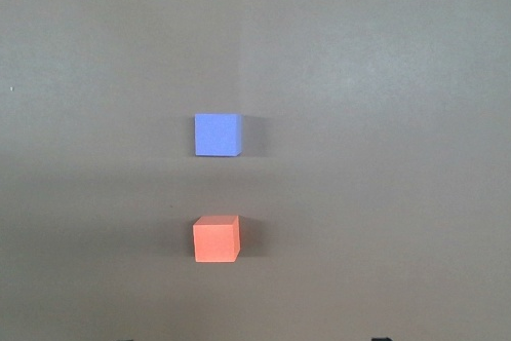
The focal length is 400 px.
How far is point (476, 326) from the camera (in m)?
0.686
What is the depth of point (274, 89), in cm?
61.6
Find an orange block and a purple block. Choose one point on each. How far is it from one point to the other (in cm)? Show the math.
Orange block: pixel (217, 238), depth: about 60.9 cm
Purple block: pixel (219, 136), depth: about 57.6 cm
Gap across the image: about 15.2 cm
Depth gap = 60.9 - 57.6 = 3.3 cm
Total distance = sqrt(gap across the image^2 + depth gap^2) = sqrt(15.2^2 + 3.3^2) = 15.6 cm
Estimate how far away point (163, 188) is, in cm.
66.1
